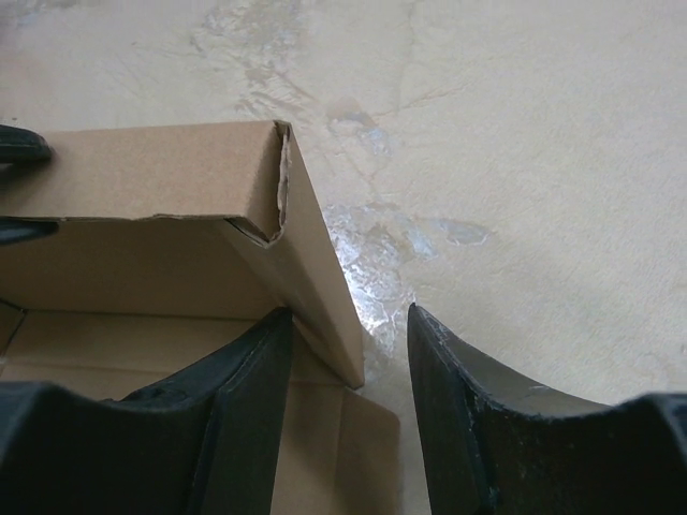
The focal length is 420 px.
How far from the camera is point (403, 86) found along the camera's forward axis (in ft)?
0.86

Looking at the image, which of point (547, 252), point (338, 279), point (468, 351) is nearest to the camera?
point (468, 351)

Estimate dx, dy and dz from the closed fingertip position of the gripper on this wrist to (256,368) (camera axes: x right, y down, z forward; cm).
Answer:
(-2.0, 0.5, -5.7)

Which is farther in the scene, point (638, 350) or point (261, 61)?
point (261, 61)

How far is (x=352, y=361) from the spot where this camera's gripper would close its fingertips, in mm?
32

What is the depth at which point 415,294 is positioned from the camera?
20.9cm

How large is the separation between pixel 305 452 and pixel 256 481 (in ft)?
0.33

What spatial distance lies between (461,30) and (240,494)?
0.959 feet

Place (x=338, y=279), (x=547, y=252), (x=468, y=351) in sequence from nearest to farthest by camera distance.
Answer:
(x=468, y=351)
(x=338, y=279)
(x=547, y=252)

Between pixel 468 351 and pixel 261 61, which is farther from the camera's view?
pixel 261 61

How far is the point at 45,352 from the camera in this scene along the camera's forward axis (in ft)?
0.71

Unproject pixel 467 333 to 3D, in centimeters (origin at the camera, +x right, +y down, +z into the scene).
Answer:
(5.4, 3.2, 19.8)

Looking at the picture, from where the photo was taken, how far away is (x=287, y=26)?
0.30 m

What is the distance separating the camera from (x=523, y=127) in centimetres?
23.8

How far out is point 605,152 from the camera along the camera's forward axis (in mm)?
224

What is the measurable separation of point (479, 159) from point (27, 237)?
0.21m

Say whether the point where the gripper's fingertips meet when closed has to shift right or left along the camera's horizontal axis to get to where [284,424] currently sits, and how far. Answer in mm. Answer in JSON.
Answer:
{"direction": "left", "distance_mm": 29}

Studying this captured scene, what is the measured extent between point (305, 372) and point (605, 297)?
14.5cm

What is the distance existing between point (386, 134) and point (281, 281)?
165mm

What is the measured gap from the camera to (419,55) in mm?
272

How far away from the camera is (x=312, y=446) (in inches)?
7.38

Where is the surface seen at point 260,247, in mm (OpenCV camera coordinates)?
(-20, -4, 92)

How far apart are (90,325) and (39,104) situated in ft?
0.67

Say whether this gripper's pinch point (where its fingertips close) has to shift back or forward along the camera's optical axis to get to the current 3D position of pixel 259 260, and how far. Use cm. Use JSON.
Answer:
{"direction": "back", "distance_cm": 4.8}

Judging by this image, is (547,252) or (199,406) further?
(547,252)

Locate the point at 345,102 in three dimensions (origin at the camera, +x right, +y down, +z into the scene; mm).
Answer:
(-4, -102, 266)

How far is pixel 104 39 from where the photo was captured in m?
0.33
